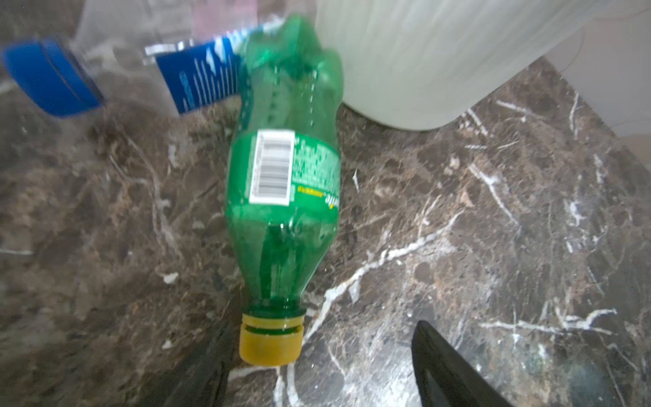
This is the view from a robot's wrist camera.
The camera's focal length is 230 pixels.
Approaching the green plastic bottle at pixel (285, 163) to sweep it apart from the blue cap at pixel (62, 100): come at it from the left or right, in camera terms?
Left.
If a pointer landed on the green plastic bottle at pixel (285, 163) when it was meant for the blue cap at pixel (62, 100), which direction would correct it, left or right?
Left.
